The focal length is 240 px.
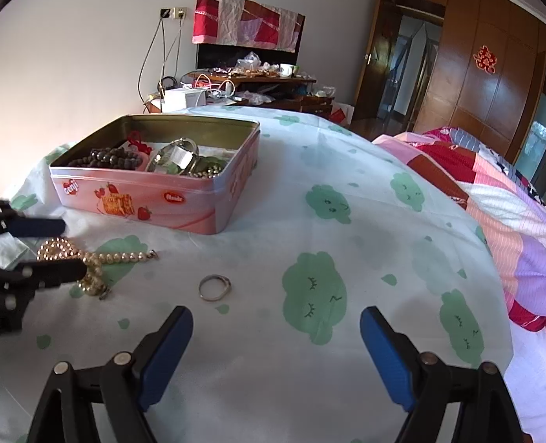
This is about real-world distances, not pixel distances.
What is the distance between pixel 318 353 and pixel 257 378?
0.117ft

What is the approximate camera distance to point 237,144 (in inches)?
11.15

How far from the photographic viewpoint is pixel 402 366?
0.060 metres

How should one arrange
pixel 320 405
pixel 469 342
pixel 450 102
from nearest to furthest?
pixel 320 405 < pixel 469 342 < pixel 450 102

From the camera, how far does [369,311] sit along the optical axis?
0.098m

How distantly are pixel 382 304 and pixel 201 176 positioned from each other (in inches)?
7.13

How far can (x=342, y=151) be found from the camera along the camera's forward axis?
32.5 cm

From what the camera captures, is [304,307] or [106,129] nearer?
[304,307]

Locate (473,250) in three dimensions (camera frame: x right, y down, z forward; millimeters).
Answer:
(217, 25, 191)

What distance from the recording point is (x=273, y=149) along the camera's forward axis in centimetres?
30.6

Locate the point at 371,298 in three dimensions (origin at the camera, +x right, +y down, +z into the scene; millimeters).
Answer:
(67, 51, 146)

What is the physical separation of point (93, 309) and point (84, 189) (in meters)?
0.113

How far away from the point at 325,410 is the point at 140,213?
0.607ft

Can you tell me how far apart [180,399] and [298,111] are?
6.193 feet

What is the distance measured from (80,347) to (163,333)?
7.6cm

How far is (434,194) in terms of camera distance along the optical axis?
25.9 cm

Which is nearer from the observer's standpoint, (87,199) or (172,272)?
(172,272)

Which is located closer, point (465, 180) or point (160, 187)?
point (160, 187)

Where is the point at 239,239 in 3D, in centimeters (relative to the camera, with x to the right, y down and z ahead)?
(-2.5, 1.3, 17.8)

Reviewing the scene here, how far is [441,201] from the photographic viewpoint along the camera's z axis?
0.249 meters

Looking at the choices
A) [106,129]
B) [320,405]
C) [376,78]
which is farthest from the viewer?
[376,78]

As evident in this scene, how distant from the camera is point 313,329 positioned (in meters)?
0.126

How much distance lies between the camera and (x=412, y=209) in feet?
0.770
